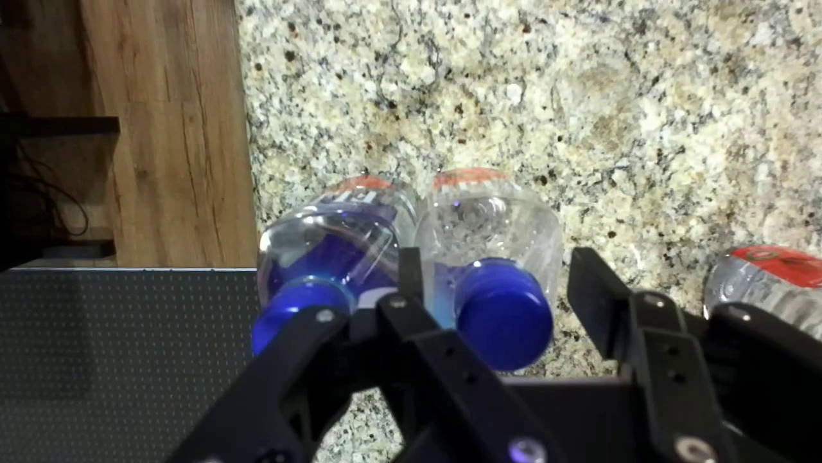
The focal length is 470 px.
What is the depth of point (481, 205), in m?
0.183
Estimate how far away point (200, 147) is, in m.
1.193
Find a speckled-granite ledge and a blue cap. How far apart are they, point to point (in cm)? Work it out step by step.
Speckled-granite ledge: at (640, 103), depth ≈ 29.5 cm
Blue cap: at (501, 304), depth ≈ 13.6 cm
Gap across the image ≈ 15.5 cm
Depth gap = 29.5 − 13.6 = 15.9 cm
Straight-line distance = √(gap across the image² + depth gap²) = √(15.5² + 15.9²) = 22.2 cm
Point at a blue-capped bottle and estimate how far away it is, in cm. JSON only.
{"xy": [489, 230], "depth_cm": 17.2}
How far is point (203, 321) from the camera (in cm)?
130.3
